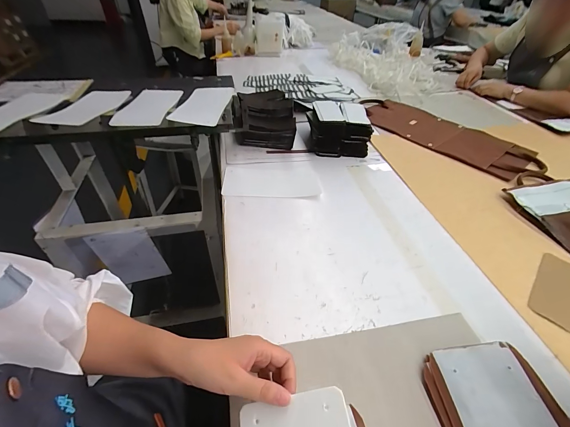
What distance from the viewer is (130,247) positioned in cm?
72.3

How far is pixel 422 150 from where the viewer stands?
0.815m

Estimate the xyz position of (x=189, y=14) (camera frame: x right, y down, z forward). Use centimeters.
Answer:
(-55.9, -116.4, 159.5)

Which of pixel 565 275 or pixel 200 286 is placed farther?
pixel 200 286

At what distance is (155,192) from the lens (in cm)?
148.5

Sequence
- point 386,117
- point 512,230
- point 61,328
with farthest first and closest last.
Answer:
point 386,117, point 512,230, point 61,328

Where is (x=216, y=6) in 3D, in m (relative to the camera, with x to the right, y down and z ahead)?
(-0.482, -1.452, 1.916)

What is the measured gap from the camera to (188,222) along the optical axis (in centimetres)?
72.9

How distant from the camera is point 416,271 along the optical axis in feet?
1.637

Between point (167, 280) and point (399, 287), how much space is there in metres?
0.690

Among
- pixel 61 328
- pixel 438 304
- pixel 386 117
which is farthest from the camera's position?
pixel 386 117

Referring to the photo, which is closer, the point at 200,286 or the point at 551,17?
the point at 200,286

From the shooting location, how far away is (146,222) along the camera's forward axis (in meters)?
0.707

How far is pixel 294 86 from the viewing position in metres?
1.175

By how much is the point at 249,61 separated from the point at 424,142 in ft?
3.214

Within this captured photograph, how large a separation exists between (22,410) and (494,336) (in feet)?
1.766

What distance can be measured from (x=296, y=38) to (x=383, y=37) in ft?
1.690

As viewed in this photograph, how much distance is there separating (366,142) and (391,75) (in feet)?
1.962

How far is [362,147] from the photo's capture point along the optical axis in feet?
2.519

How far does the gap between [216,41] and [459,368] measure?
6.412 feet

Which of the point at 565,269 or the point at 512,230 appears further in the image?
the point at 512,230

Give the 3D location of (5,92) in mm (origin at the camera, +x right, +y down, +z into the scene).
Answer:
(-712, -310, 696)

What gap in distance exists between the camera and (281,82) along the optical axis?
46.70 inches
